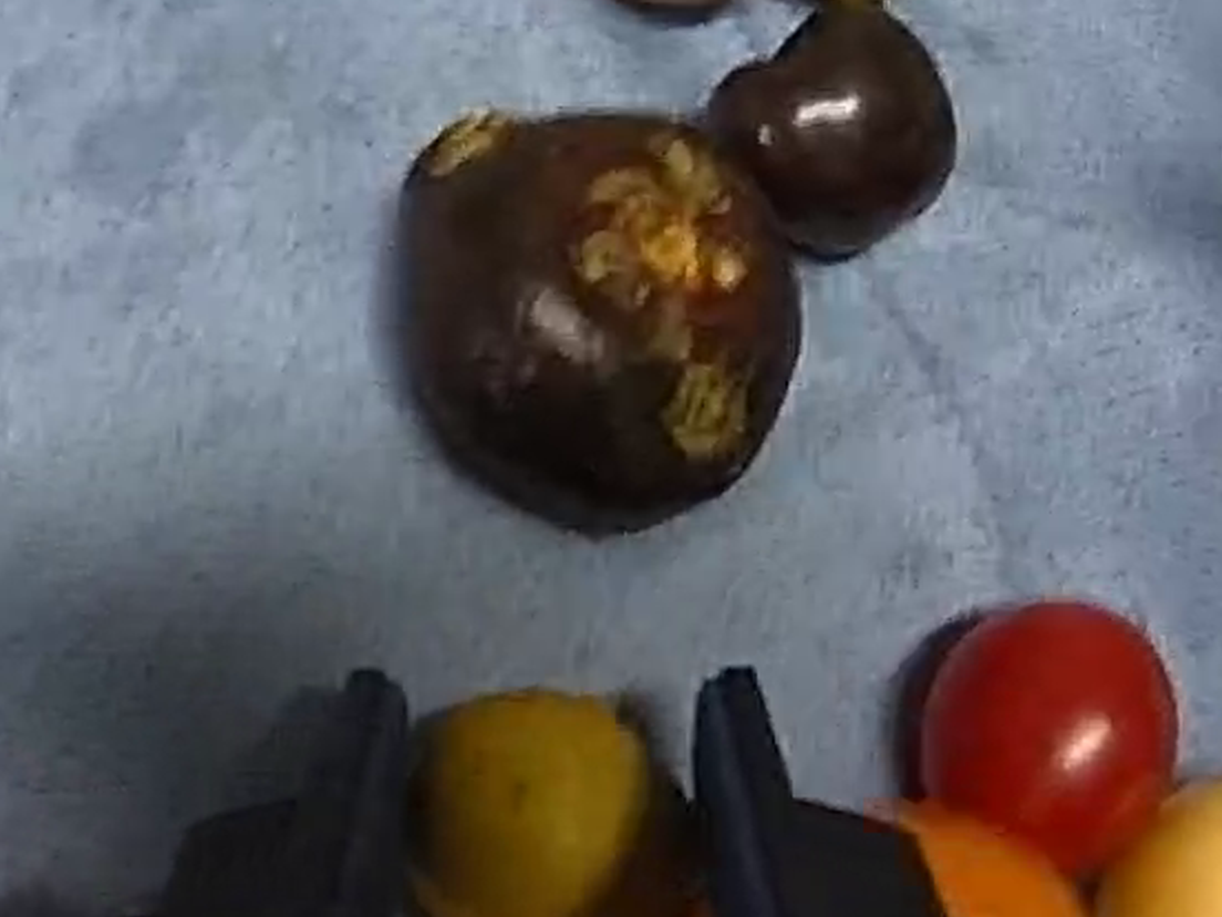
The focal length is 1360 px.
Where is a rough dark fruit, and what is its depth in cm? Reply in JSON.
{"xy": [601, 289], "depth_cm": 13.5}
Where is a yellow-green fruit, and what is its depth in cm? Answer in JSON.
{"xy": [550, 838], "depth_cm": 11.5}
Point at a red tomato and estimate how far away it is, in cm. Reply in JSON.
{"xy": [1054, 718], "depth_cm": 13.1}
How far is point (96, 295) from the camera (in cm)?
14.4
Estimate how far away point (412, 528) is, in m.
0.144
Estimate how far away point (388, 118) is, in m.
0.163
